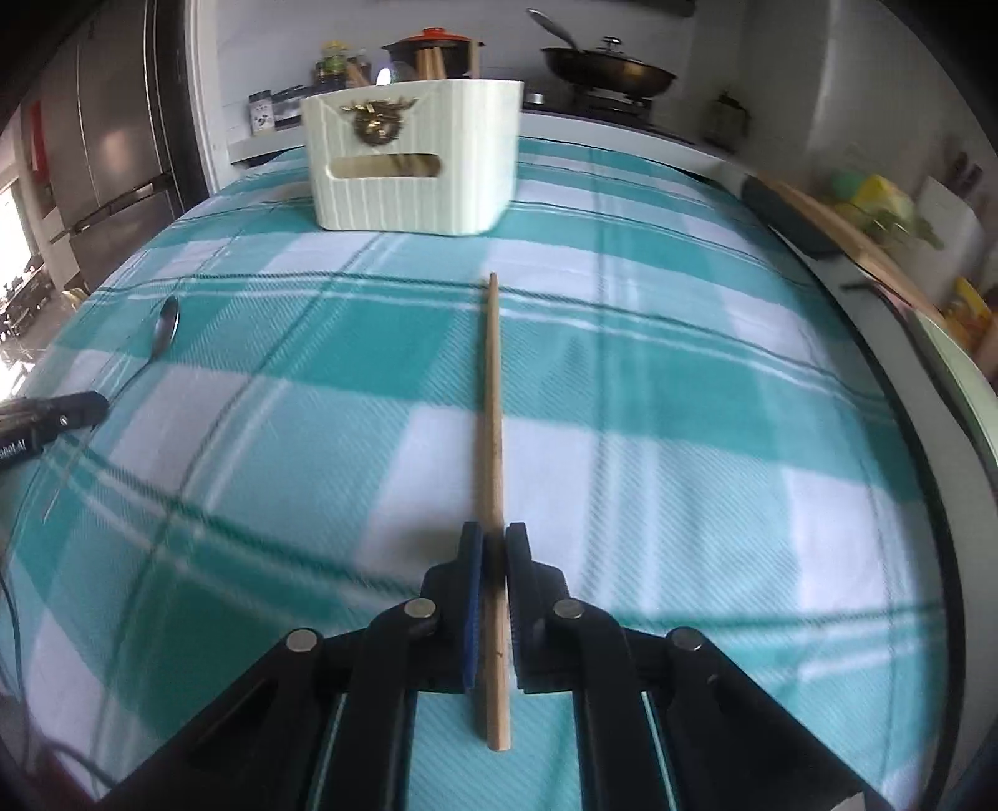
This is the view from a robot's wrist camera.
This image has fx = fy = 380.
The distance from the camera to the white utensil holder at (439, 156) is 21.4 centimeters.
